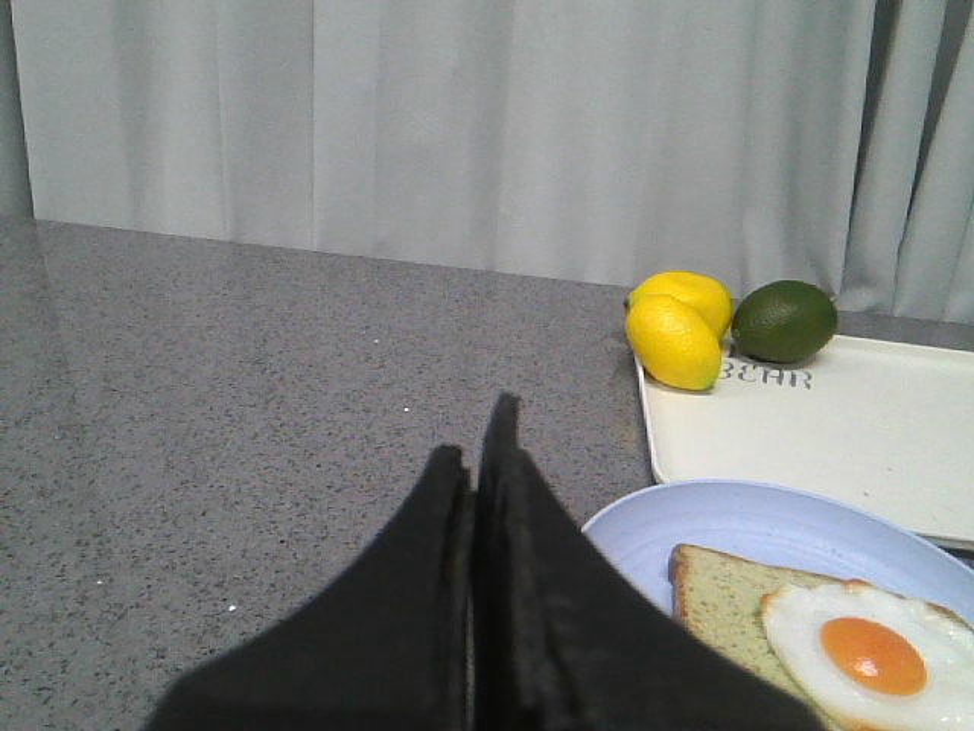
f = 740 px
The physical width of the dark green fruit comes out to 8.0 cm.
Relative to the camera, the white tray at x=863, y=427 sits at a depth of 53.9 cm.
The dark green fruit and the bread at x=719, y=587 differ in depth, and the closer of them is the bread.
